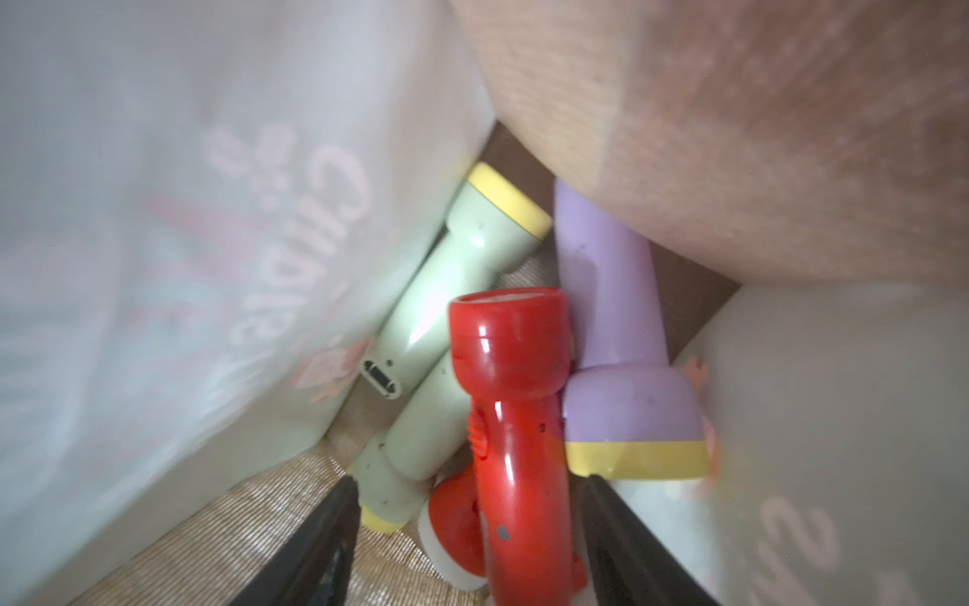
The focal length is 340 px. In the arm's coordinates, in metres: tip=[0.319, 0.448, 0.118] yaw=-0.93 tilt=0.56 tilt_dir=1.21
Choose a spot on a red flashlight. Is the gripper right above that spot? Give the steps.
Red flashlight: pixel (508, 377)
Spot straight below the gripper: (492, 462)
Offset right in the picture ≈ 0.007 m
Offset up in the picture ≈ 0.029 m
Picture right, in the arm's axes = (cos(yaw), sin(yaw)) = (cos(-0.93), sin(-0.93)) = (0.598, -0.802)
Picture up, in the arm's axes = (-sin(yaw), cos(yaw)) = (0.802, 0.598)
Move = offset right × picture right + offset up × picture up = 0.007 × (0.598, -0.802) + 0.029 × (0.802, 0.598) = (0.027, 0.012) m
New position = tip + move = (0.319, 0.448) + (0.027, 0.012) = (0.346, 0.460) m
Distance to move = √(0.027² + 0.012²) = 0.030 m
Lined up (within 0.02 m)? 0.030 ≥ 0.02, so no
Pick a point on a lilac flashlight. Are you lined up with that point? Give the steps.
Lilac flashlight: pixel (618, 325)
Spot straight below the gripper: (492, 462)
Offset right in the picture ≈ 0.041 m
Offset up in the picture ≈ 0.043 m
Picture right, in the arm's axes = (cos(yaw), sin(yaw)) = (cos(-0.93), sin(-0.93)) = (0.598, -0.802)
Picture up, in the arm's axes = (-sin(yaw), cos(yaw)) = (0.802, 0.598)
Move = offset right × picture right + offset up × picture up = 0.041 × (0.598, -0.802) + 0.043 × (0.802, 0.598) = (0.059, -0.007) m
New position = tip + move = (0.319, 0.448) + (0.059, -0.007) = (0.378, 0.441) m
Distance to move = √(0.059² + (-0.007)²) = 0.059 m
Lined up (within 0.02 m)? 0.059 ≥ 0.02, so no
